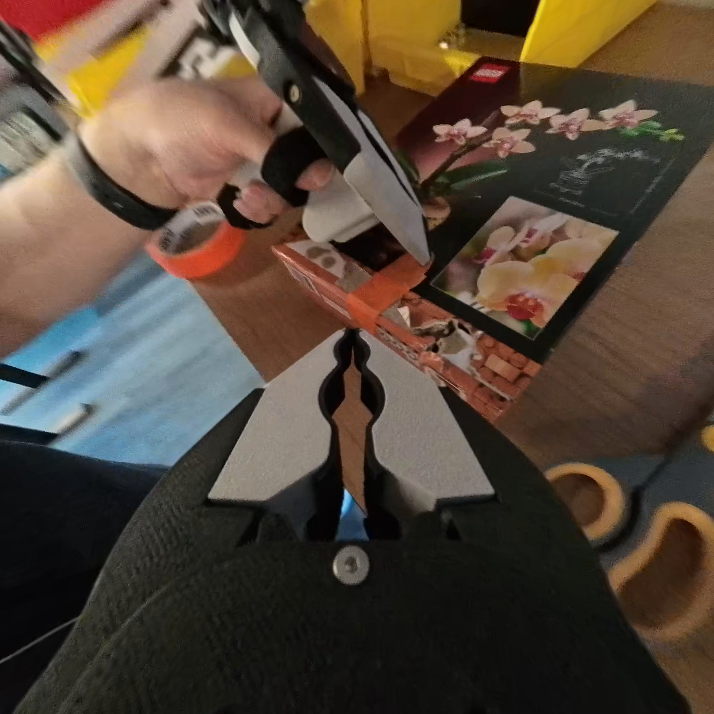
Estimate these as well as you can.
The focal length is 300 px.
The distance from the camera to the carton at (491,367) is 0.150 m.
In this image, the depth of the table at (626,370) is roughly 0.190 m.
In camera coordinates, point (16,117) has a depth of 3.097 m.
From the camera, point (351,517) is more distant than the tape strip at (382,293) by 0.812 m.
